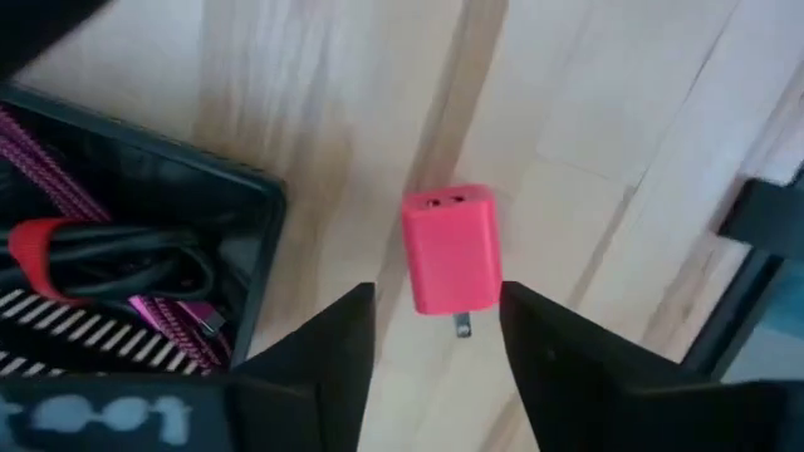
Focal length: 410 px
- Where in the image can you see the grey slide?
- Grey slide not found
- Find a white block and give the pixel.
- Can't see any white block
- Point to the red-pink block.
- (449, 246)
